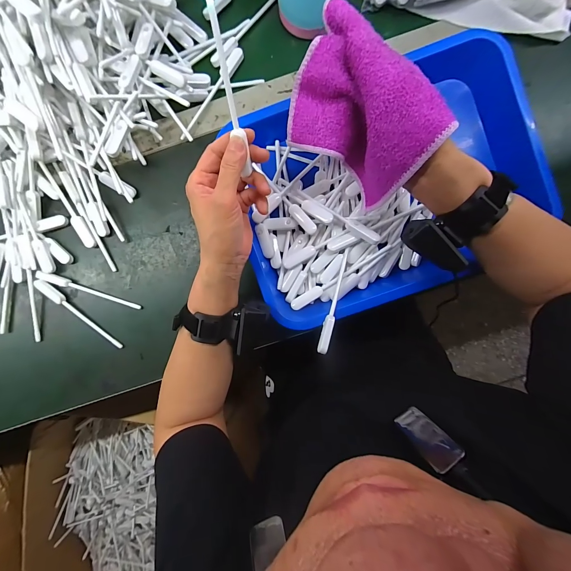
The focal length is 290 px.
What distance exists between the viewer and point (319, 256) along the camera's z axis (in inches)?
14.61

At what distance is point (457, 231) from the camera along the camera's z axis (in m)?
0.292

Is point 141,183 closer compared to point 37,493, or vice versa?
point 141,183

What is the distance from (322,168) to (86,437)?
2.650 feet

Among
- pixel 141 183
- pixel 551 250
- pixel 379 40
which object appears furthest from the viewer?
pixel 141 183

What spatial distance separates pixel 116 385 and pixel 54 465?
0.446m

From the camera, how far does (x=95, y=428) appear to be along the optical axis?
69.9 centimetres

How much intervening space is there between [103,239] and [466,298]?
1.257 meters

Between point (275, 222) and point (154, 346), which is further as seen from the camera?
point (154, 346)

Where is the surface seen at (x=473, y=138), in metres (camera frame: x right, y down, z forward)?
(0.255, -0.199, 0.389)

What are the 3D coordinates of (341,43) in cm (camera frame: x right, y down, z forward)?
(4.9, -21.2, 25.1)

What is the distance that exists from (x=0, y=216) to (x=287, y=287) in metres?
0.389

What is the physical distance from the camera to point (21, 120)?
1.046ft

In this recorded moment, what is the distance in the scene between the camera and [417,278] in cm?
36.7

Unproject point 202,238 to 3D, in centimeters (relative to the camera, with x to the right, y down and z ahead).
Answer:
(-8.4, -4.8, 29.0)

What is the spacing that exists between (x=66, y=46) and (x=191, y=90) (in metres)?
0.135

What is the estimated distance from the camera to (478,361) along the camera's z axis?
1127 millimetres

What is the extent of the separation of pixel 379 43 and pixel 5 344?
57.9 centimetres

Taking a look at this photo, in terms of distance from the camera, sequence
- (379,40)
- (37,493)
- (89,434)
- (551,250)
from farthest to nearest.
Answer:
(89,434)
(37,493)
(551,250)
(379,40)

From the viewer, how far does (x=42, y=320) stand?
40.3 cm

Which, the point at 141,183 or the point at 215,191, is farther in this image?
the point at 141,183

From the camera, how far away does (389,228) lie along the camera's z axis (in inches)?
14.64

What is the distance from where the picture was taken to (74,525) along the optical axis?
2.222ft
